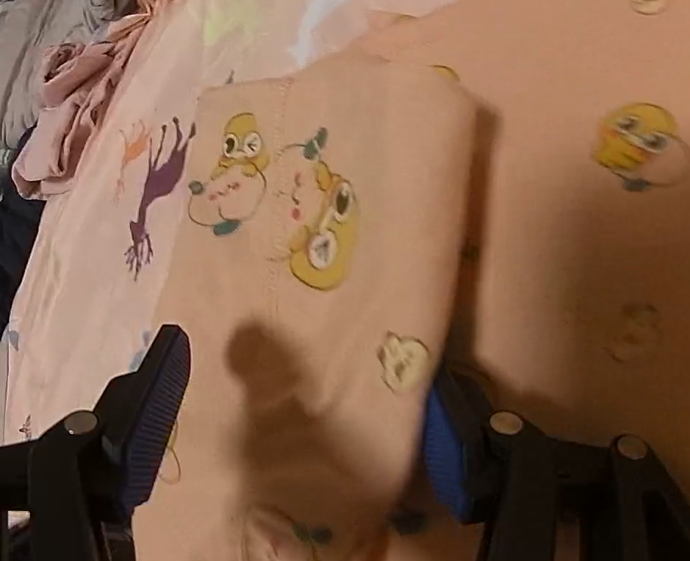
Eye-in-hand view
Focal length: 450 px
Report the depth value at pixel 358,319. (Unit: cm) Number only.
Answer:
11.6
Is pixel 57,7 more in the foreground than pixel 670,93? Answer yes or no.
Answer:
no
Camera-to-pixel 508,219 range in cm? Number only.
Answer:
11.2
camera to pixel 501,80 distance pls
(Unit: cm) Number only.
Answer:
12.0
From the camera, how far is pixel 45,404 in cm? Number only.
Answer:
36.4
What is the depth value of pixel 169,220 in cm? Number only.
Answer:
25.8
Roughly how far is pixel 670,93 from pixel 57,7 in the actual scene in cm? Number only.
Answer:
99.5
